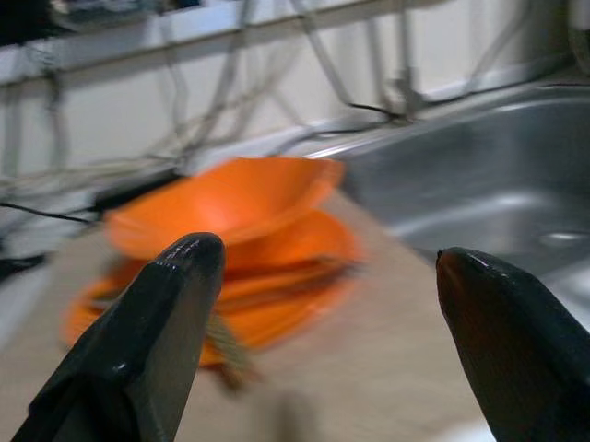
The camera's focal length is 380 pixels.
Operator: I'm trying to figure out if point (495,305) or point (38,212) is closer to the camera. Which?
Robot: point (495,305)
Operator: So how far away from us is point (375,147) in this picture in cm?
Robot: 59.6 centimeters
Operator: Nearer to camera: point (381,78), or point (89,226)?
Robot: point (89,226)
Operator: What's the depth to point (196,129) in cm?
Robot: 59.7 centimeters
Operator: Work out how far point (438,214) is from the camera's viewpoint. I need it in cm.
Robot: 67.7 centimeters
